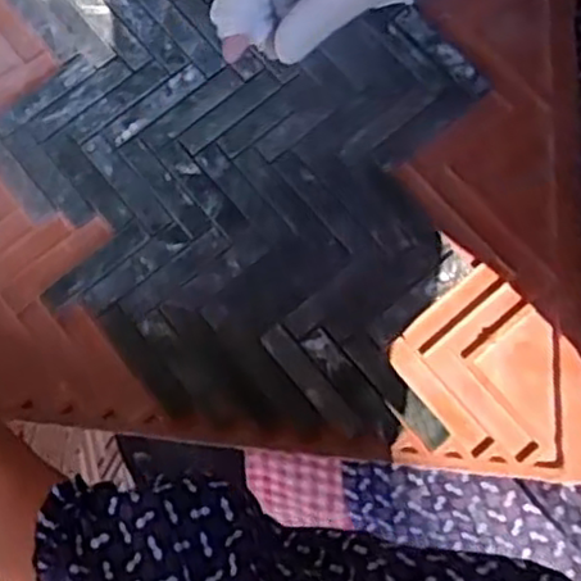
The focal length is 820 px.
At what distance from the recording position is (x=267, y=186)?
43.1cm

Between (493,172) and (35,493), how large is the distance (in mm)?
284

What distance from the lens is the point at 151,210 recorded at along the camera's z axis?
16.61 inches

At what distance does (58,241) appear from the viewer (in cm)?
41.9

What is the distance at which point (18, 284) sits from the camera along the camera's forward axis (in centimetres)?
41.2

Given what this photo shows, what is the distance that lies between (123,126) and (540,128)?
0.223m

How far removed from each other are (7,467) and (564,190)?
1.008 ft

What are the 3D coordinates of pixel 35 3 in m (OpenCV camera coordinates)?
(-0.141, -0.159, 0.427)

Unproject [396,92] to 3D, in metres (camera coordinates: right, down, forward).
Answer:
(0.057, -0.108, 0.450)

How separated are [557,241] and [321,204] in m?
0.121

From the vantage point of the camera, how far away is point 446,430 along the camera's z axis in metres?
0.425

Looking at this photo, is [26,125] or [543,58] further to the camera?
[543,58]

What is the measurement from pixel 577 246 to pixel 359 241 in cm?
11.0

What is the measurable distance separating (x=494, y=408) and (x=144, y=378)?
0.172 m

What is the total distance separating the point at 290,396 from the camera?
1.371ft

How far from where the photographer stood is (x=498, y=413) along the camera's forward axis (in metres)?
0.432

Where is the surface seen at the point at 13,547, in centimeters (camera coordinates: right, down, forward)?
(-11.1, 10.2, 33.0)

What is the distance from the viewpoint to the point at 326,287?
0.428 m

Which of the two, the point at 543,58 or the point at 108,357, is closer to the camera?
the point at 108,357

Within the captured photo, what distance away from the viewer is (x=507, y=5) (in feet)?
1.549
